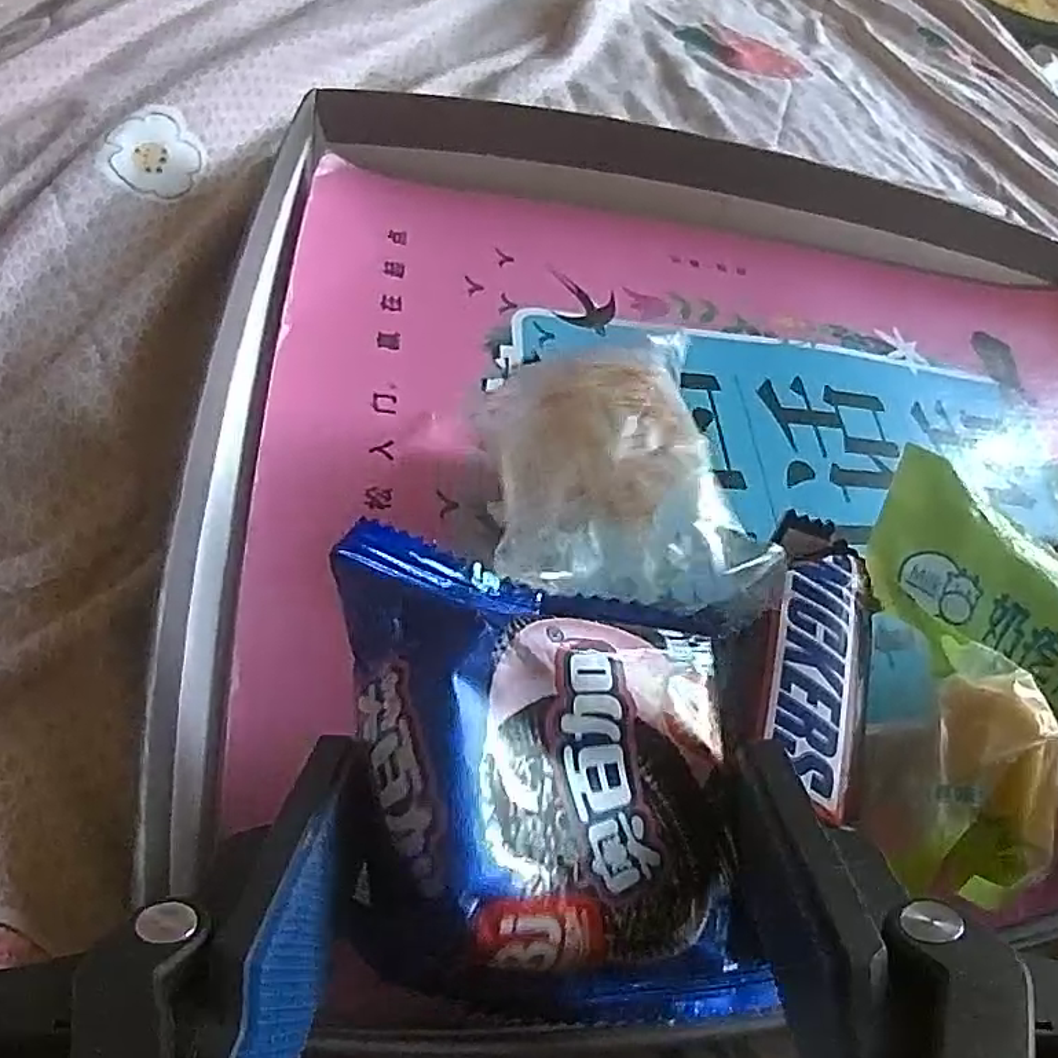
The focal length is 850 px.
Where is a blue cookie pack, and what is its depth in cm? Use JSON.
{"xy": [541, 830], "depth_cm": 10.1}
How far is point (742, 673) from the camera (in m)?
0.15
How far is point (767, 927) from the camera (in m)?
0.09
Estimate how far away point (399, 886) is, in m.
0.10
